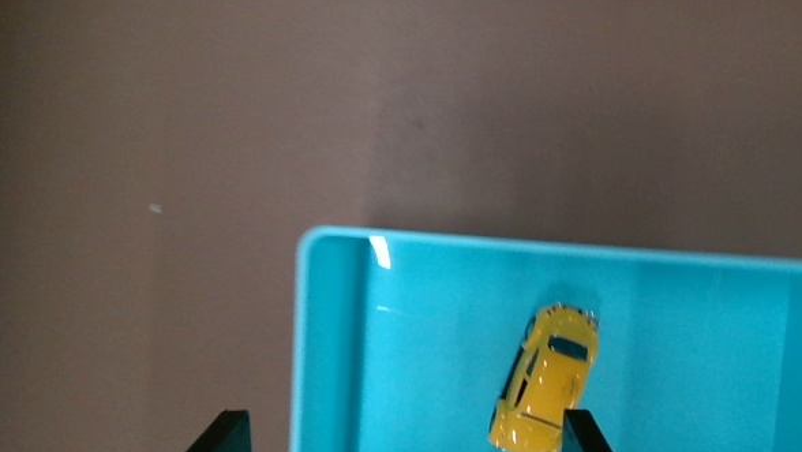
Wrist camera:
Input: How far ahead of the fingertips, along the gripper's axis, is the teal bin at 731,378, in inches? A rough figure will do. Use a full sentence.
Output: Projected onto the approach axis, the distance from the fingertips to the teal bin at 731,378 comes to 7 in.
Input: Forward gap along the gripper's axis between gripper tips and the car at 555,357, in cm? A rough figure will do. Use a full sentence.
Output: Along the tool axis, the car at 555,357 sits beyond the tool tip by 15 cm.
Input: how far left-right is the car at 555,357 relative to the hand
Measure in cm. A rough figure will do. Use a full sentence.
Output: For the fingers to line up with the car at 555,357, the hand should shift 8 cm right.
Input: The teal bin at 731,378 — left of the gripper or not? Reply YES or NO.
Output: NO
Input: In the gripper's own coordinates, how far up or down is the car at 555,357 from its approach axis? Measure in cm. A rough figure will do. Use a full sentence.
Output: The TCP, moving up or down in the end effector's frame to center on the car at 555,357, needs to go 3 cm down.
